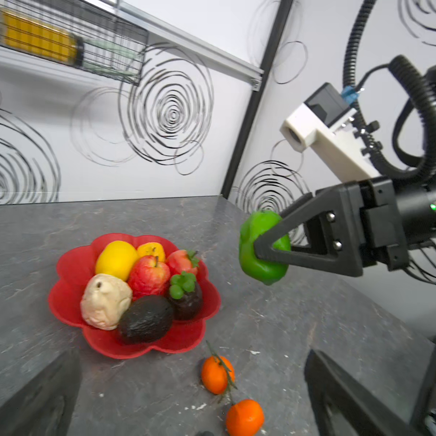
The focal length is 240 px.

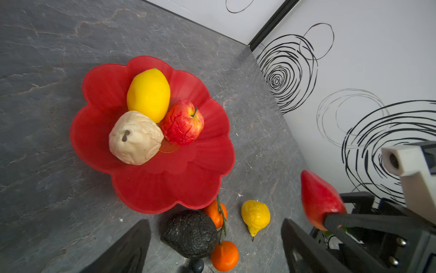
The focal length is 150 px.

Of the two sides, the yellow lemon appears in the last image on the left.
